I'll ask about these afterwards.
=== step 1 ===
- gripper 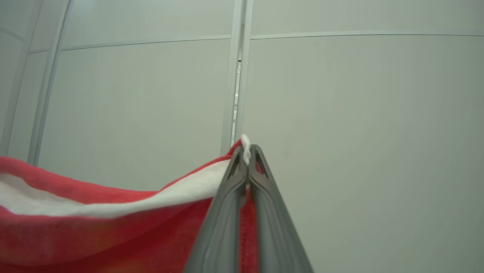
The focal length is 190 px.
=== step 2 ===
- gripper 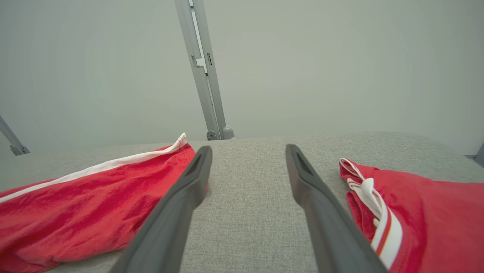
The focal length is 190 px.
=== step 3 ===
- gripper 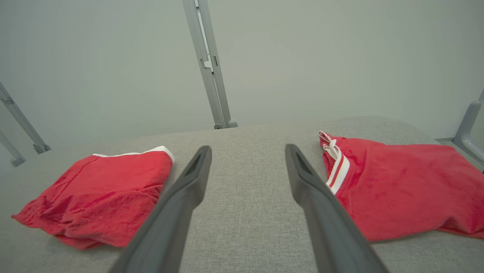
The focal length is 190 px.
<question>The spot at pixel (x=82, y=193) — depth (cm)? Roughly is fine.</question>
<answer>24 cm</answer>
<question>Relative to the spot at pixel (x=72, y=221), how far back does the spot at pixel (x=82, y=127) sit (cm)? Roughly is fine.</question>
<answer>68 cm</answer>
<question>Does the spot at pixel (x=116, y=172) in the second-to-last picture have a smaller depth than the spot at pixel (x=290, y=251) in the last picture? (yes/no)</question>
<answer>no</answer>
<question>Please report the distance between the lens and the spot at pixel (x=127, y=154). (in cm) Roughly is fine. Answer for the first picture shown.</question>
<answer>80 cm</answer>
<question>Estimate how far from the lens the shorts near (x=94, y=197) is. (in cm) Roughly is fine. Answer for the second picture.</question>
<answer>22 cm</answer>
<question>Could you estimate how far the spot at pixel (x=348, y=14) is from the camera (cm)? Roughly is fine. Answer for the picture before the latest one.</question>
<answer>48 cm</answer>
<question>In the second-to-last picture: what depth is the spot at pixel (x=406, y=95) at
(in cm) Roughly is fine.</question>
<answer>56 cm</answer>
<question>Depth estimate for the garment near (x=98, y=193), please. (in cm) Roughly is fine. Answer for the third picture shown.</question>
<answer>24 cm</answer>
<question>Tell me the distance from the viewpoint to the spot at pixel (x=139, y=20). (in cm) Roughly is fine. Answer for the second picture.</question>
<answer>54 cm</answer>
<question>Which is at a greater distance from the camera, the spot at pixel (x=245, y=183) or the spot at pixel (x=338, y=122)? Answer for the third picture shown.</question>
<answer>the spot at pixel (x=338, y=122)</answer>
